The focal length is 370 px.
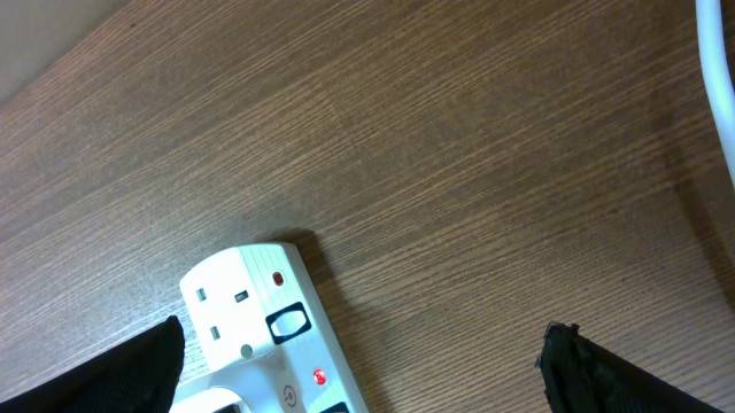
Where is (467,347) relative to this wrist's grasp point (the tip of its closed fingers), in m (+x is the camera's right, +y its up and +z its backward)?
(0.053, -0.037, -0.094)

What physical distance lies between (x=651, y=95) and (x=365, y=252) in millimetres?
160

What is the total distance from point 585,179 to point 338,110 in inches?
5.34

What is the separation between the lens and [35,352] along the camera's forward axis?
0.878 feet

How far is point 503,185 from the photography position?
190mm

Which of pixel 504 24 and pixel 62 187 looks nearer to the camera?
pixel 504 24

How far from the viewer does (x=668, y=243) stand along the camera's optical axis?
16.9 centimetres

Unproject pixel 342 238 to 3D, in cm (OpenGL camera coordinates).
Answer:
(-1.2, -1.8, -21.1)

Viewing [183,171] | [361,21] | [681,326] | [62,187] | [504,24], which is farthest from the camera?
[62,187]

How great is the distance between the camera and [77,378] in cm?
6.4

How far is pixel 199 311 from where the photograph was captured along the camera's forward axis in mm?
203

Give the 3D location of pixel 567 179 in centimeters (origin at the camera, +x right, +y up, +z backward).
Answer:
(10.0, 1.3, -18.3)

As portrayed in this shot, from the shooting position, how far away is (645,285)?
0.558 ft

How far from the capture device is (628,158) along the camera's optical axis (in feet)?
0.577

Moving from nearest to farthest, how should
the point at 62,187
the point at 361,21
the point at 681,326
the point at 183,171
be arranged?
the point at 681,326 → the point at 361,21 → the point at 183,171 → the point at 62,187

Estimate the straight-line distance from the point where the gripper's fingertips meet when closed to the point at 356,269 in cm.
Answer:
11.3

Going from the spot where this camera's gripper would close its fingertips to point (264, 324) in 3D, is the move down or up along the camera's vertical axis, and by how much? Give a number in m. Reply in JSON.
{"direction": "down", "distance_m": 0.027}

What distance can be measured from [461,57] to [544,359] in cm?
16.0

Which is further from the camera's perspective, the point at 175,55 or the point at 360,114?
the point at 175,55

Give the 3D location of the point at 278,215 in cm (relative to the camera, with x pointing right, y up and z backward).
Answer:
(-5.1, -0.6, -22.3)

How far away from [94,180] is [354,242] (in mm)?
200

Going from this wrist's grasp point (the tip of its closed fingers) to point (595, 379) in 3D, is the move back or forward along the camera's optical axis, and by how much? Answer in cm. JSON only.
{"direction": "back", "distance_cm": 2.1}

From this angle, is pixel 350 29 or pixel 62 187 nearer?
pixel 350 29

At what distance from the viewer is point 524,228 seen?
186 mm

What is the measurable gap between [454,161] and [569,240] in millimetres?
68

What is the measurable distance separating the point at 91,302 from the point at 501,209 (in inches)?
10.90

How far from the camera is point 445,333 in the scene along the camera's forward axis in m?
0.192
